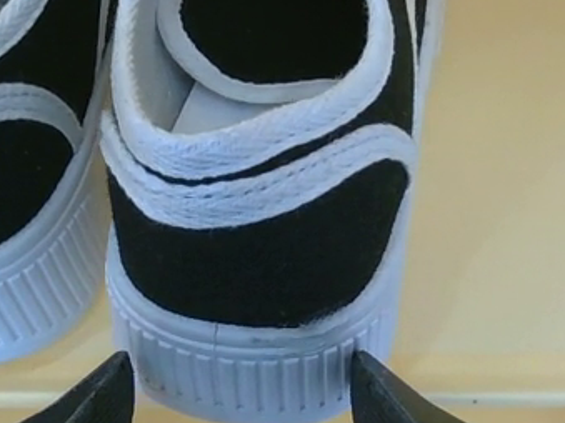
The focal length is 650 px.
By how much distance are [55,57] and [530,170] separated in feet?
0.48

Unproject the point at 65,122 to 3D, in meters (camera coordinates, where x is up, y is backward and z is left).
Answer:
(0.023, -0.167, 0.056)

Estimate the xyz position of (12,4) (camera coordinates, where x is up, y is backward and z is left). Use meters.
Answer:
(0.047, -0.151, 0.062)

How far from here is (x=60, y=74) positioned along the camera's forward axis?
0.545 ft

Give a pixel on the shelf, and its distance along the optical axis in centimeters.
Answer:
(554, 312), 18.0 centimeters

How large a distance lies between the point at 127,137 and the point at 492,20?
182mm

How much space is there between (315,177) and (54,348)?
0.10 metres

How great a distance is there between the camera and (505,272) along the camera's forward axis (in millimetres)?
188

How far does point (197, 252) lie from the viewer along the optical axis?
12.6cm

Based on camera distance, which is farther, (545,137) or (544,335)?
(545,137)

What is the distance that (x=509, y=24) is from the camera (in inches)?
10.15

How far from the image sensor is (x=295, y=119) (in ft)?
0.40

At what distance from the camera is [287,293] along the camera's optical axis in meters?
0.13

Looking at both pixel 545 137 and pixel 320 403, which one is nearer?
pixel 320 403

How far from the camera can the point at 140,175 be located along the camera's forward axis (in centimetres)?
12.3

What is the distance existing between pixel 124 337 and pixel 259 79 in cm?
8.0

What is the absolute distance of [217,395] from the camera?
139 mm

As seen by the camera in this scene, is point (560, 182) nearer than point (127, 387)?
No
